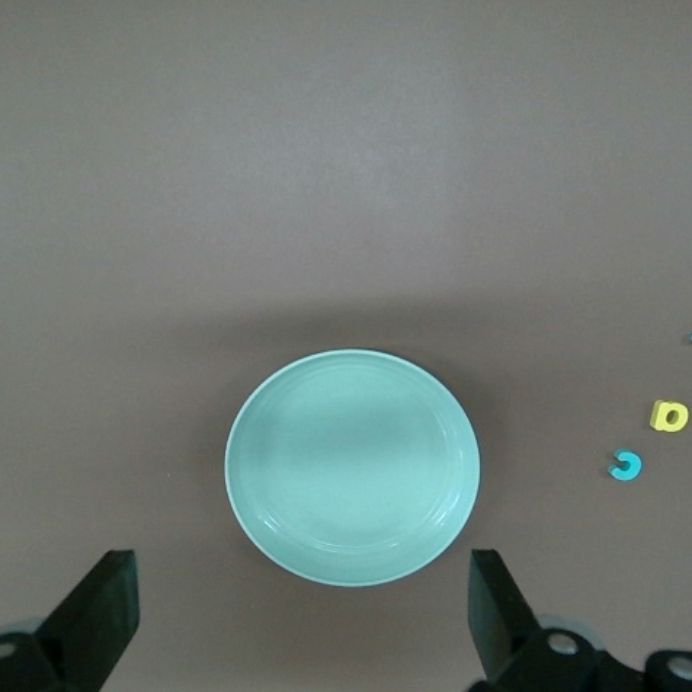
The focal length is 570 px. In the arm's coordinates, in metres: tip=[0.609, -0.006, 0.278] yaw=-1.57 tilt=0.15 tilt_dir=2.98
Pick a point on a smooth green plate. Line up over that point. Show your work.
Smooth green plate: at (353, 451)
Spot straight below the gripper: (334, 350)
Offset right in the image: about 0.014 m
Offset up in the image: about -0.087 m
Image right, in the arm's axes = (cos(yaw), sin(yaw)) = (cos(-1.57), sin(-1.57)) = (0.001, -1.000)
Image up, in the arm's axes = (-sin(yaw), cos(yaw)) = (1.000, 0.001)
Move = offset right * image right + offset up * image up = 0.014 * (0.001, -1.000) + (-0.087) * (1.000, 0.001) = (-0.087, -0.014) m
Goal = tip + move = (0.609, -0.006) + (-0.087, -0.014) = (0.522, -0.020) m
Distance to move = sqrt((-0.087)^2 + (-0.014)^2) = 0.088 m
Lined up already (within 0.02 m)? 0.088 >= 0.02, so no
